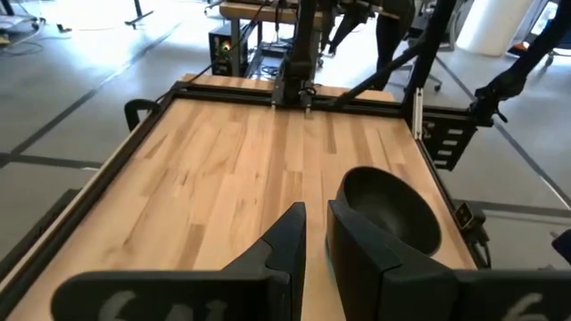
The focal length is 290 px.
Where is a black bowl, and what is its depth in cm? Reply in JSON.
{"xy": [373, 192], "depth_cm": 45.8}
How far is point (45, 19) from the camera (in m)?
3.859
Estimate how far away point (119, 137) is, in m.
2.120
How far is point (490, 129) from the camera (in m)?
2.678
